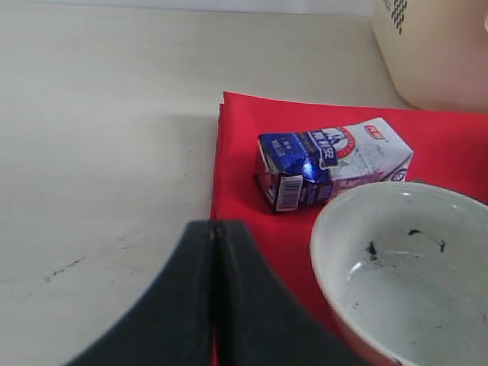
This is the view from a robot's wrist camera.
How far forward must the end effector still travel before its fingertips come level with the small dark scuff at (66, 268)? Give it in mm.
Around 169 millimeters forward.
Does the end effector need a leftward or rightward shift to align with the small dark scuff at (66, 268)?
Left!
